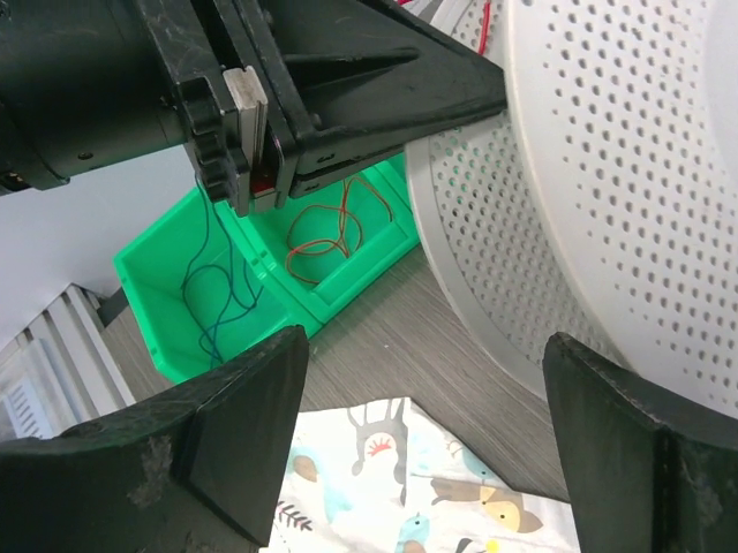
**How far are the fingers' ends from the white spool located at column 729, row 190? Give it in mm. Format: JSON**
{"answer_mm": 90}

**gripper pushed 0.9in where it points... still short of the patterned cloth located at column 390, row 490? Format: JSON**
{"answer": true}

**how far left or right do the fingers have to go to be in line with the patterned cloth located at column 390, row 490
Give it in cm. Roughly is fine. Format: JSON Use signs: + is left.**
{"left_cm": 3}

